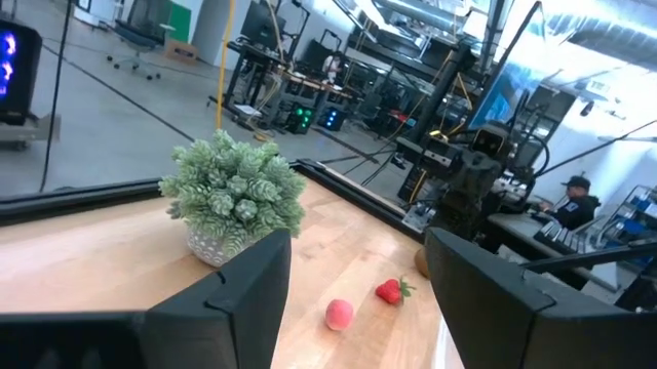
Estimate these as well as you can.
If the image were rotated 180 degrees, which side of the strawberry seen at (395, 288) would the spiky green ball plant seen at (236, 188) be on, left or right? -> right
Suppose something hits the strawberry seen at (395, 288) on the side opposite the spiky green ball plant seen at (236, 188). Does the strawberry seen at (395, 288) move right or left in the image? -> left
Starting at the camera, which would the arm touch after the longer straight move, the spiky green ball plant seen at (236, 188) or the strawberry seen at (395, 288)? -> the strawberry
